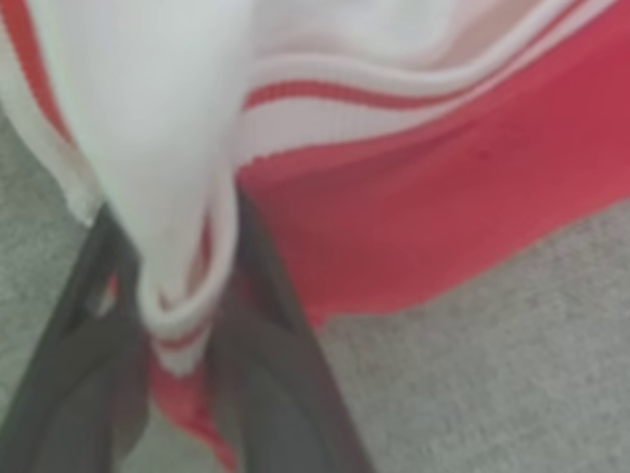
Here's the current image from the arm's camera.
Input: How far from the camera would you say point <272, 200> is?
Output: 10.2 centimeters
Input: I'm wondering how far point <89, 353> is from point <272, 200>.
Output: 3.5 centimeters
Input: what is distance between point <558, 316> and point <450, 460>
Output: 2.9 centimeters
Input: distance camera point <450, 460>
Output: 13.3 centimeters
